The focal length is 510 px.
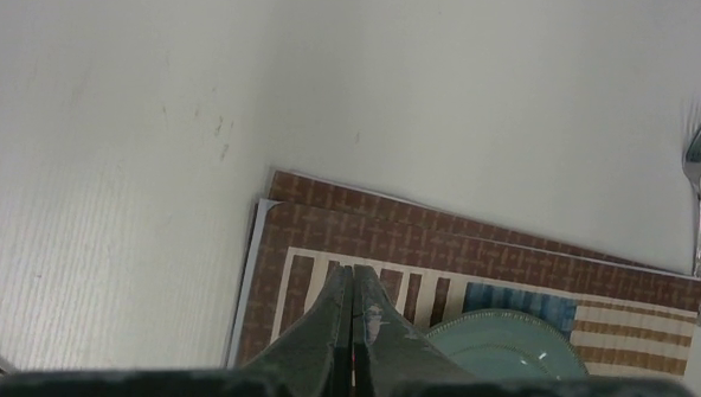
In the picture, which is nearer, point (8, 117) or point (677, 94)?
point (8, 117)

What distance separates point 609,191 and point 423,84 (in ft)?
0.628

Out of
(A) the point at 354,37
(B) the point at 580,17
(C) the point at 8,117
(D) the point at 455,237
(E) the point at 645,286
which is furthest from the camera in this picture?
(E) the point at 645,286

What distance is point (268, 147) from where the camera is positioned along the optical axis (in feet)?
1.091

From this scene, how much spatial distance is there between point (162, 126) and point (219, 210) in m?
0.061

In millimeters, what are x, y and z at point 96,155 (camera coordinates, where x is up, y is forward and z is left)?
(25, 300, 148)

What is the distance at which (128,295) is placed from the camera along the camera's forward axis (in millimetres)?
308

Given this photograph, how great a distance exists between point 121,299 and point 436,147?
0.232 metres

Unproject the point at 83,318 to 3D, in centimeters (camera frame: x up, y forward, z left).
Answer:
(-7.0, 30.1, 15.7)

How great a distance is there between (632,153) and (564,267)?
0.120 metres

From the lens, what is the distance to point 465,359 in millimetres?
370

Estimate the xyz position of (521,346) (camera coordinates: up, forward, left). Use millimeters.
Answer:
(-113, 383, -130)

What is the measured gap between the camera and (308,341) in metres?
0.088

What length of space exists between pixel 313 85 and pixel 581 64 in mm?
227

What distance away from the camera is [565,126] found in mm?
409

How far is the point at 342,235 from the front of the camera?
13.69 inches

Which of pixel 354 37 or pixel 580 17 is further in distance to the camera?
pixel 580 17

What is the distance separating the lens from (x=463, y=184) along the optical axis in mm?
380

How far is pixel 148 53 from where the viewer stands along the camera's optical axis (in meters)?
0.308

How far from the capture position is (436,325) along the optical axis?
35.6 cm

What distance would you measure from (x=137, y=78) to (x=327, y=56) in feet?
0.390

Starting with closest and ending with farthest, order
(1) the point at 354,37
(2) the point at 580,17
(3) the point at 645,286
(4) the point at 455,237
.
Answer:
(1) the point at 354,37, (4) the point at 455,237, (2) the point at 580,17, (3) the point at 645,286

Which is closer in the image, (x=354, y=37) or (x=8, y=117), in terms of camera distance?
(x=8, y=117)
